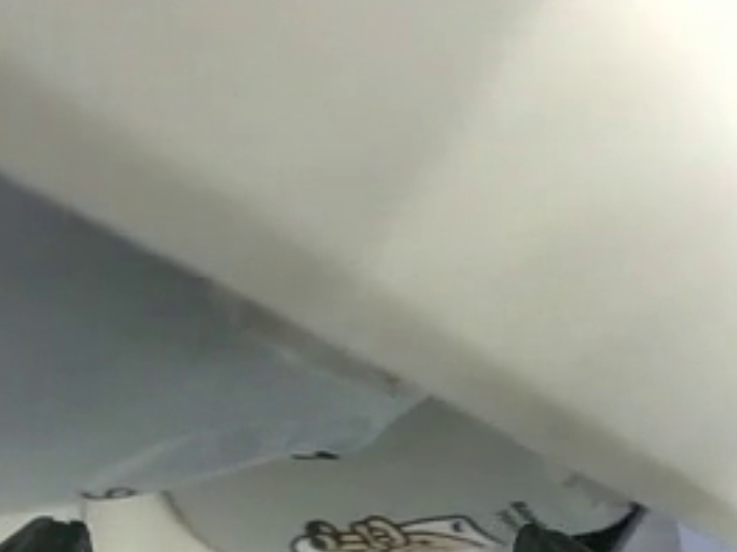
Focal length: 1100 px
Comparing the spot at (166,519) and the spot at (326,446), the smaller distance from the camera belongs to the spot at (326,446).
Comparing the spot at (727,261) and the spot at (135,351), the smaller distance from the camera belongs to the spot at (727,261).
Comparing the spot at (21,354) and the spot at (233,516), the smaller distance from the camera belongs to the spot at (21,354).
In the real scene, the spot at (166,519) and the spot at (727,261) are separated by 10in, point to point.
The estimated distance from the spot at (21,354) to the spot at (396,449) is 4in.
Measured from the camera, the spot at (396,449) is 10in away.
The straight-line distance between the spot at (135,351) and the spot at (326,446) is 2in.
